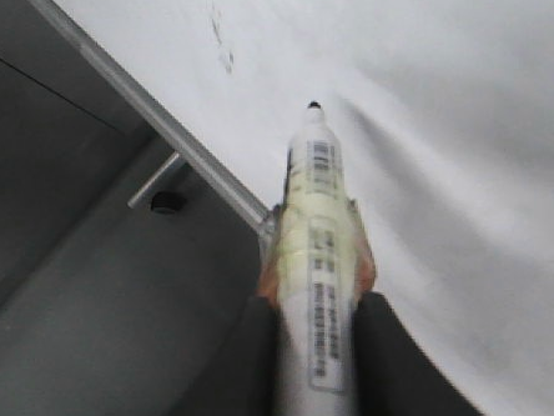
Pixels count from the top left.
[request] Can you tell how far the point at (417,36) is from the camera?
a. 17cm
b. 24cm
c. 33cm
d. 47cm
[reply] a.
[request] Camera distance of the point at (125,336)?
a. 299cm
b. 131cm
c. 198cm
[reply] b.
[request] What's the depth of the point at (321,300) in this frame?
a. 7cm
b. 11cm
c. 4cm
[reply] b.
[request] what is distance of the point at (230,309) to the camera
a. 123cm
b. 58cm
[reply] a.
[request] Could you tell me how far apart the point at (97,201) and the point at (417,36) really are?
a. 129cm
b. 274cm
[reply] a.
